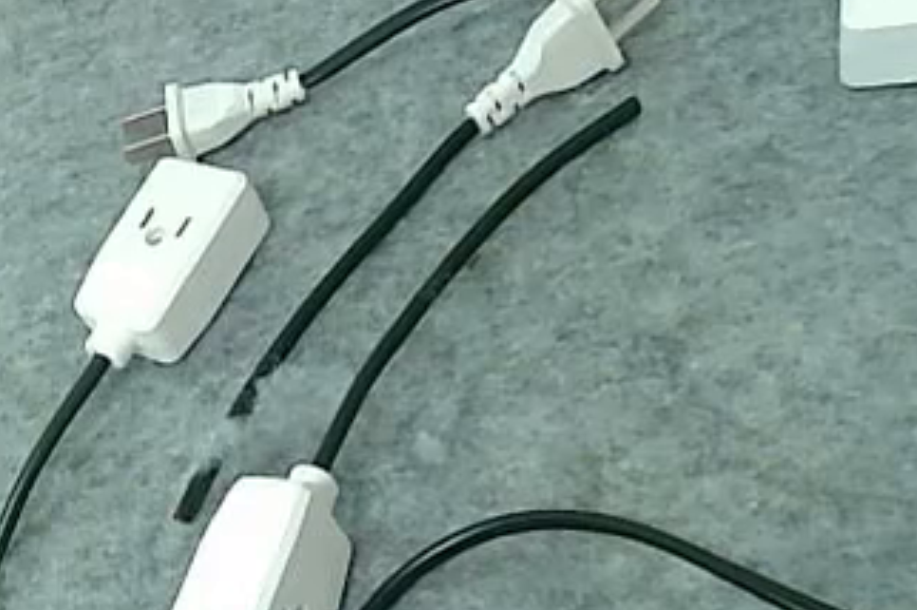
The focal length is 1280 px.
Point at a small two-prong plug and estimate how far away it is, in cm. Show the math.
Position in the image: (570, 47)
Endpoints: (541, 11), (575, 83)
Size in pixels = √((575 - 541)² + (83 - 11)²) = 80 px
Actual size ≈ 1.9 cm
Distance from the camera = focal length × actual size / size in pixels = 1280 × 1.9 / 80 = 30.4 cm
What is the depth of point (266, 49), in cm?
37.9
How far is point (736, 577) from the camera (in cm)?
24.1
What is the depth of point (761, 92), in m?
0.304
